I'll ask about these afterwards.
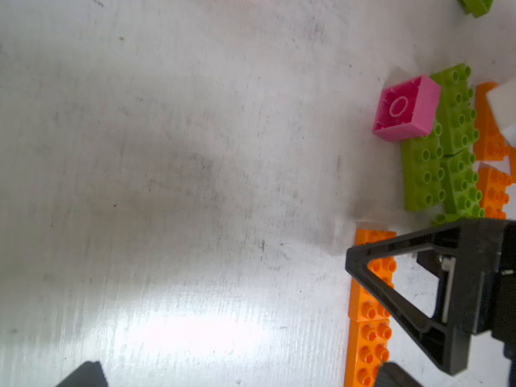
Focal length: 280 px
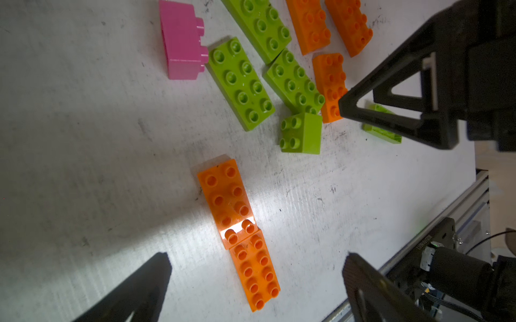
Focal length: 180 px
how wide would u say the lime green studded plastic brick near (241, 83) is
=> 3.3 cm
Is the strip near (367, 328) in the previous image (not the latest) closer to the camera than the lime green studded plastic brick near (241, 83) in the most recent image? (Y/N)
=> N
